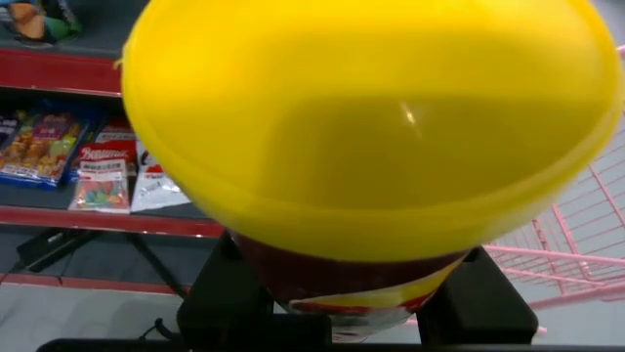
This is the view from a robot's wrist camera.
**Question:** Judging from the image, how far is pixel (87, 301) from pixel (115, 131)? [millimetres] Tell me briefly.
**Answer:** Looks like 598 mm.

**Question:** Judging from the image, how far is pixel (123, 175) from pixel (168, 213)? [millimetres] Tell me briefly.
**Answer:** Looks like 134 mm.

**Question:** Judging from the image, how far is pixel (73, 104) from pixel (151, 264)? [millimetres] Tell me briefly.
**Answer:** Looks like 525 mm.

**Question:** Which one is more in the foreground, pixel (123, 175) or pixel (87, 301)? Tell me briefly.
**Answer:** Pixel (123, 175) is closer.

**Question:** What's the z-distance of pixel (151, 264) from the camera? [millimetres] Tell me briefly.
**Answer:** Maybe 1038 mm.

